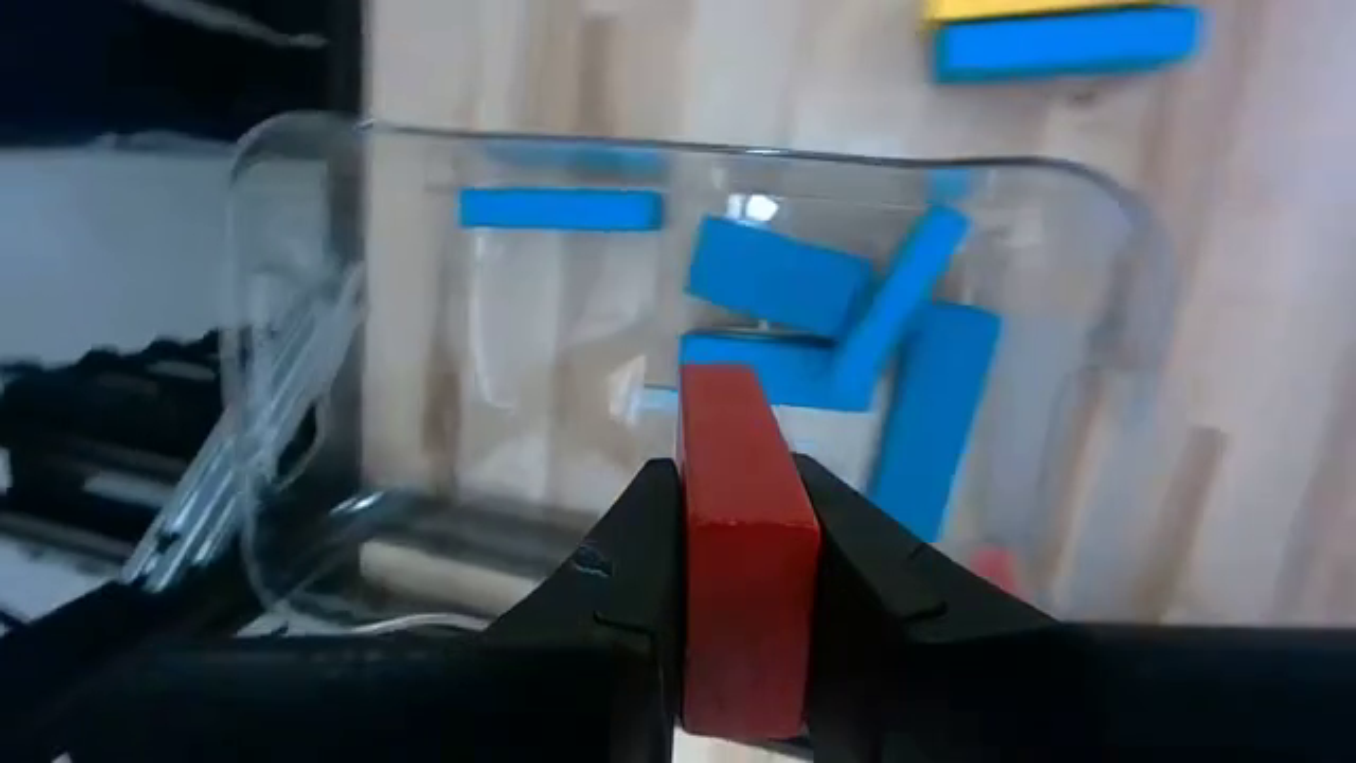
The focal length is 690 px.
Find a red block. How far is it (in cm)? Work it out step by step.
Pixel: (751, 516)
Edge pixels: (688, 553), (819, 552)
Span in pixels = sqrt((819 - 688)**2 + (553 - 552)**2) = 131 px
Physical span ~ 1.5 cm
Depth = focal length * physical span / span in pixels = 690 * 1.5 / 131 = 7.9 cm
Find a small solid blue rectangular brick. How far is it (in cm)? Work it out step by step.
Pixel: (604, 210)
Edge pixels: (460, 209), (662, 209)
Span in pixels = 662 - 460 = 202 px
Physical span ~ 8.0 cm
Depth = focal length * physical span / span in pixels = 690 * 8.0 / 202 = 27.3 cm
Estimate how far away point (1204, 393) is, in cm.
25.1
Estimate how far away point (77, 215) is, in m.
0.370
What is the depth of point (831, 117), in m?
0.259
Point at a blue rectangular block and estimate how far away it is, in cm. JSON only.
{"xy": [1136, 39], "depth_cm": 21.2}
